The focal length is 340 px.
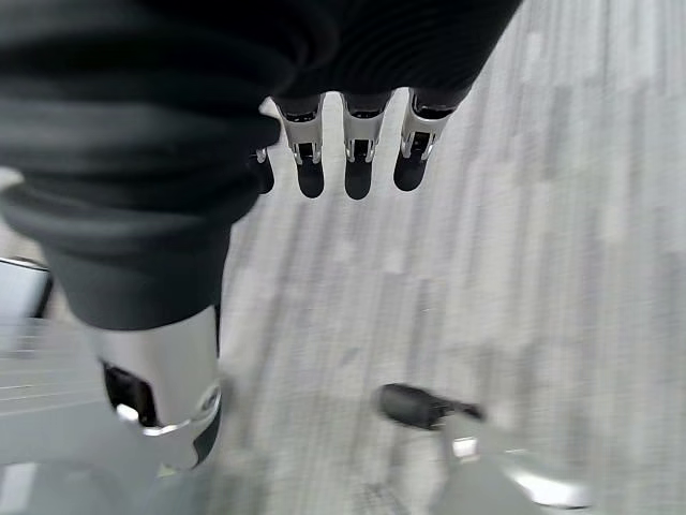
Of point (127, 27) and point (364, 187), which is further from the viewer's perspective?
point (364, 187)

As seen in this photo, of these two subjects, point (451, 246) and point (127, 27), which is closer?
point (127, 27)

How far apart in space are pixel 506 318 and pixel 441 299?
115mm

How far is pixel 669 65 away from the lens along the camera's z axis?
2.172ft

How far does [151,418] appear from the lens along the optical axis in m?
0.068

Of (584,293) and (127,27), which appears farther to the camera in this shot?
(584,293)

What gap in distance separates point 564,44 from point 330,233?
2.077 ft

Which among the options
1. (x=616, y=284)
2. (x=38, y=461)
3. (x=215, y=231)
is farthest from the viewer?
(x=616, y=284)

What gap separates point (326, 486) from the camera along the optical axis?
594mm

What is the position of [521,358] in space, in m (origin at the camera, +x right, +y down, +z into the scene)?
(0.339, 0.148, 0.586)

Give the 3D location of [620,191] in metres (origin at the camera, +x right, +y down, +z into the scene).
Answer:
(0.545, -0.151, 0.622)

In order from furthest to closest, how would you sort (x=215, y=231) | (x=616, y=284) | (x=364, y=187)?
(x=616, y=284)
(x=364, y=187)
(x=215, y=231)

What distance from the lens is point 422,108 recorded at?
122 mm

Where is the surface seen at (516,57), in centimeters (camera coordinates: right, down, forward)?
(40.3, -45.6, 71.4)

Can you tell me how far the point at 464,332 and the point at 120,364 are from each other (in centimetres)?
62.9

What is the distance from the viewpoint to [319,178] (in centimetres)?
18.2

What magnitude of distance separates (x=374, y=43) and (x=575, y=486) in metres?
0.307

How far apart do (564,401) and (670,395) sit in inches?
6.37

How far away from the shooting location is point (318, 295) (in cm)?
67.3

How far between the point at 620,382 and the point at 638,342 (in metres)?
0.074

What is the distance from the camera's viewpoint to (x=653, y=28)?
0.685 meters

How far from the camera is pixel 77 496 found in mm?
368

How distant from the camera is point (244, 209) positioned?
0.067m
